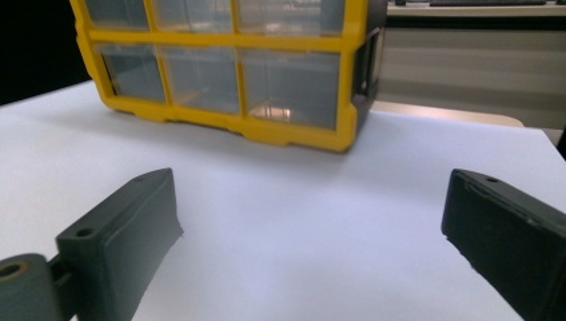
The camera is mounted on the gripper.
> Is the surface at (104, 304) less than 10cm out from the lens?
Yes
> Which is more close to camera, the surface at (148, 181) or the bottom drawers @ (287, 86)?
The surface at (148, 181)
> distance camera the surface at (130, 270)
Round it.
7cm
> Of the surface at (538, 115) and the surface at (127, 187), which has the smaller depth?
The surface at (127, 187)
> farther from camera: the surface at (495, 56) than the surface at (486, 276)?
Yes
